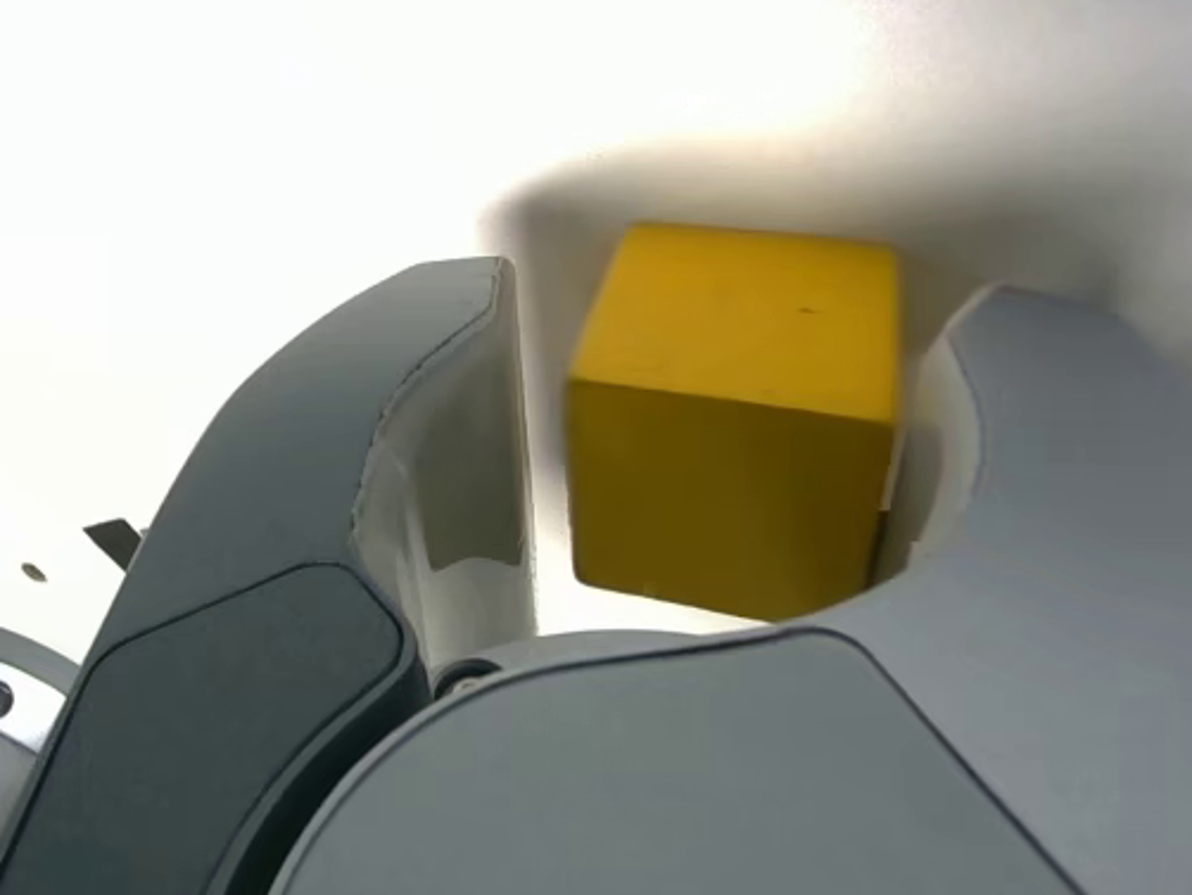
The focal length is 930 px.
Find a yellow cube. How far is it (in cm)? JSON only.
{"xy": [734, 381], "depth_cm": 11.3}
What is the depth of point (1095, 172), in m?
0.12
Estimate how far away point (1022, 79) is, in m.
0.12
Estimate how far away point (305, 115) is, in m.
0.15
